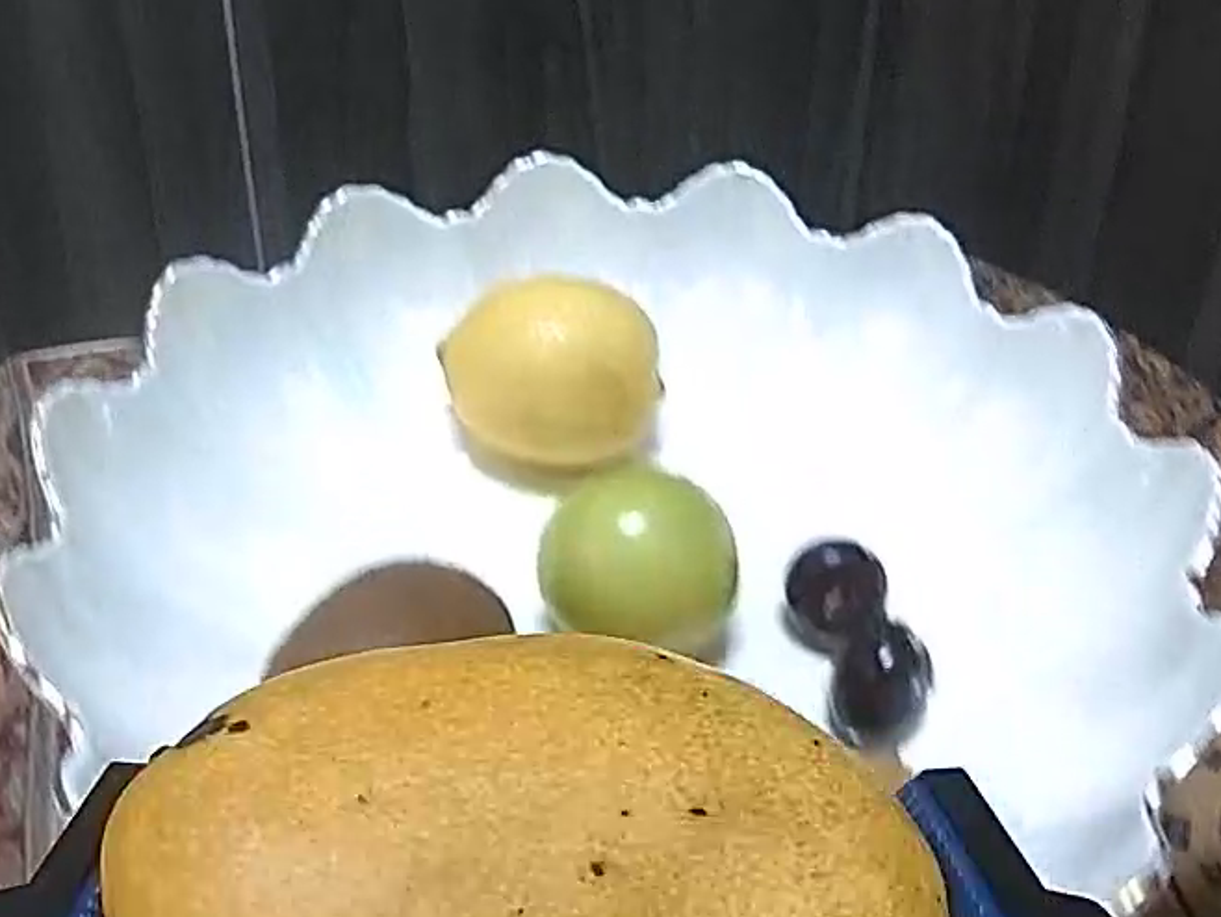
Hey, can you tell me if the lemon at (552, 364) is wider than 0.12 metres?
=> no
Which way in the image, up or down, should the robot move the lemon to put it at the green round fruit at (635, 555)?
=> down
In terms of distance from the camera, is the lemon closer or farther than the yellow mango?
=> farther
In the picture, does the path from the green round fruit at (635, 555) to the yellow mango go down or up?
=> down
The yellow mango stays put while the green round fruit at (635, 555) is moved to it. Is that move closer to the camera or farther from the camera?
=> closer
